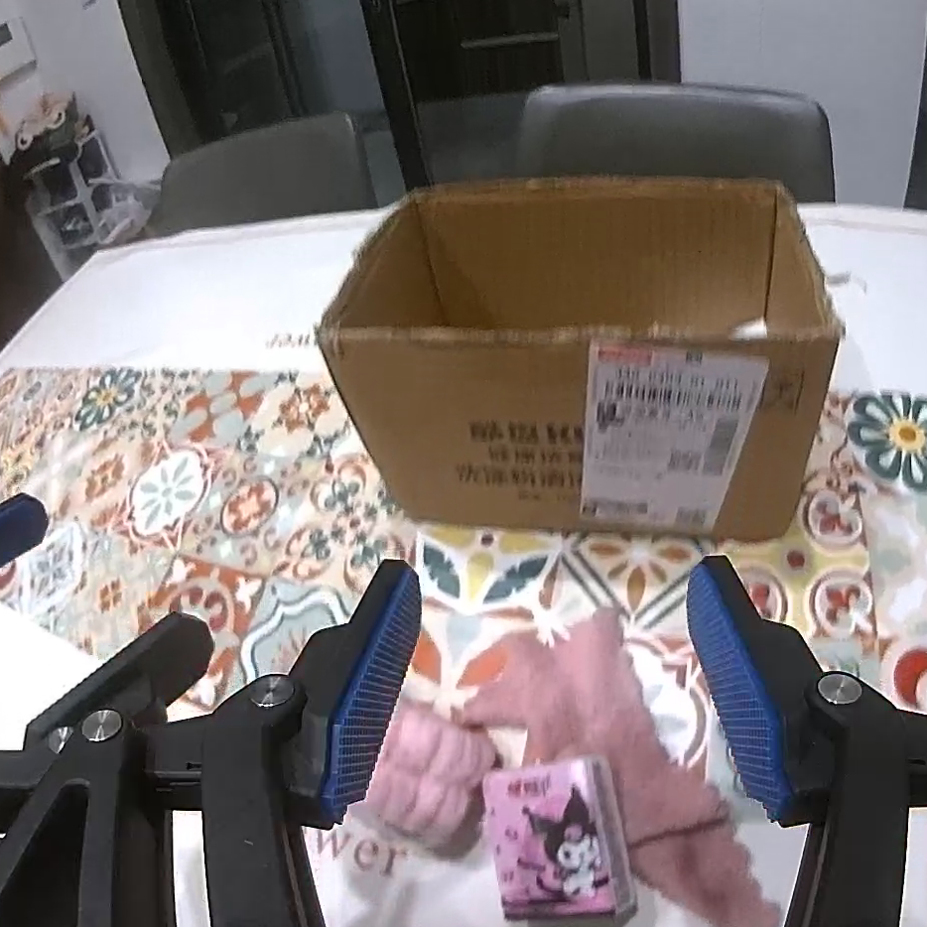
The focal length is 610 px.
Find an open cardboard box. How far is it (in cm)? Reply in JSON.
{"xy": [583, 381], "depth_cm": 25.7}
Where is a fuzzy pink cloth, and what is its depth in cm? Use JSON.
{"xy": [621, 709], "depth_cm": 26.0}
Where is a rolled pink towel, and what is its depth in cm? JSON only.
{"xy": [425, 767], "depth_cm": 21.2}
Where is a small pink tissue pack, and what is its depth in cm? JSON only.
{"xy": [558, 837], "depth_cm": 19.9}
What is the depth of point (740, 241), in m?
0.348
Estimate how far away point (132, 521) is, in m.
0.394
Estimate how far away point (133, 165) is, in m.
1.590
